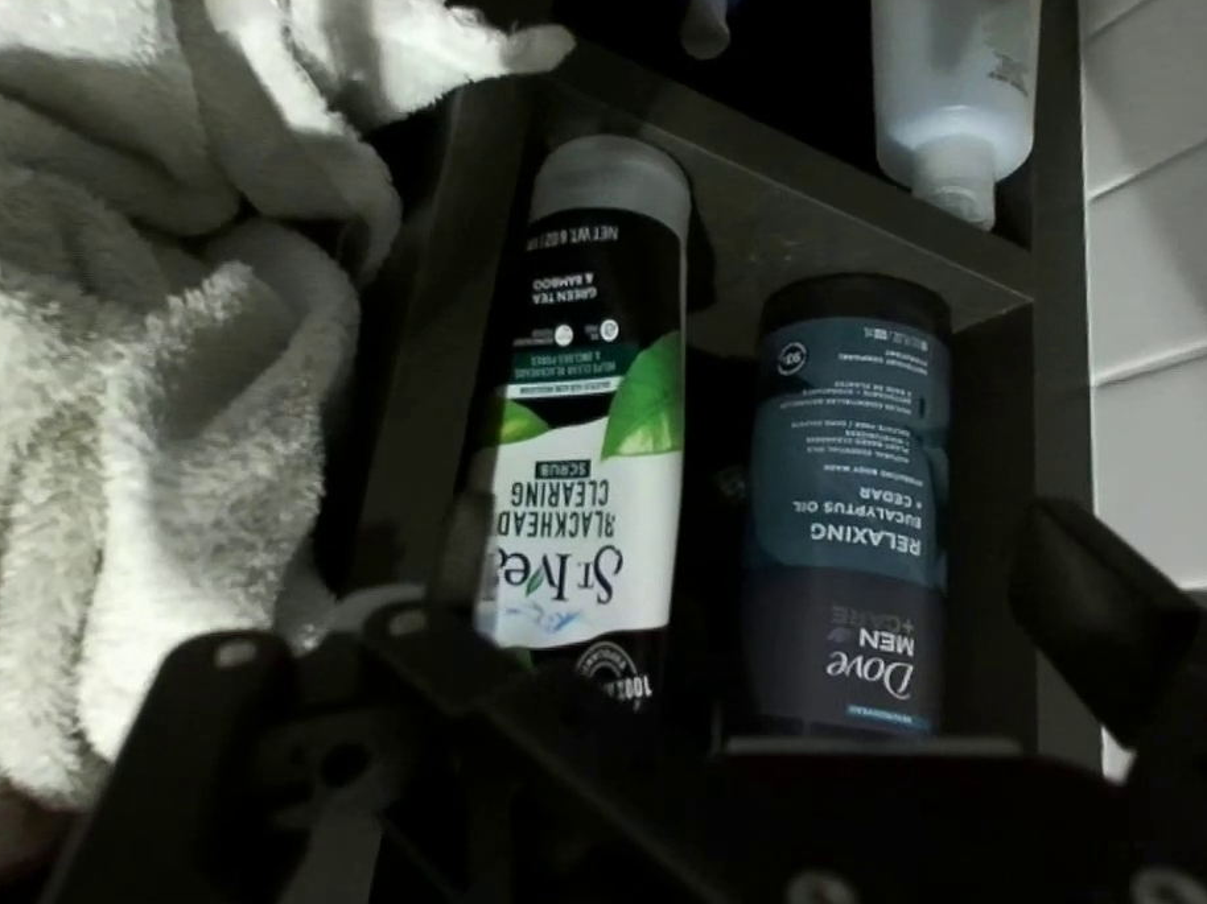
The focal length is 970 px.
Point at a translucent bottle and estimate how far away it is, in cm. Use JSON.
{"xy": [958, 1], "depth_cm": 32.9}
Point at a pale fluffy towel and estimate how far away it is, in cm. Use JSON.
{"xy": [36, 384], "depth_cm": 16.6}
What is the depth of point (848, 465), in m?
0.294
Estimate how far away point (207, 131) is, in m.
0.236
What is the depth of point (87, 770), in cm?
19.2
